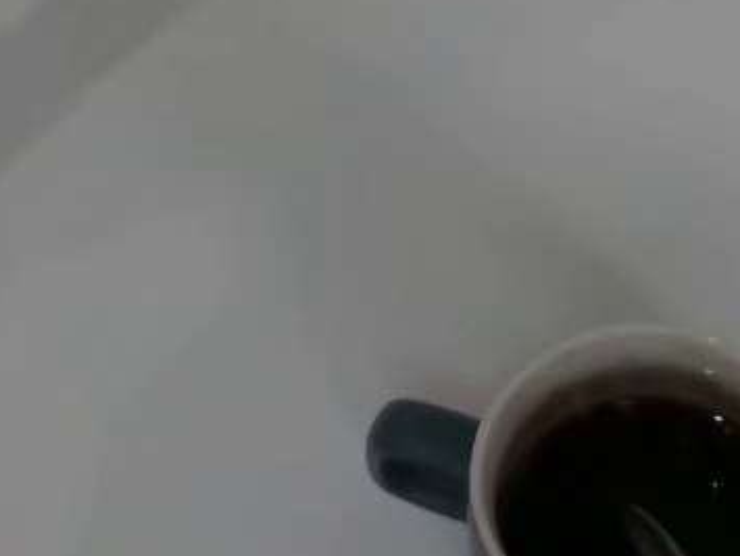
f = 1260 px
Q1. Of point (274, 261) and point (555, 400), which has the smaller depth? Answer in JSON.
A1. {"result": "point (555, 400)"}

Q2. Report the depth value at point (593, 186). (Unit: millimetres) Answer in JSON.
A2. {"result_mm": 415}

Q3. Point (553, 144) — depth? (Unit: millimetres) Answer in JSON.
A3. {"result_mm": 426}

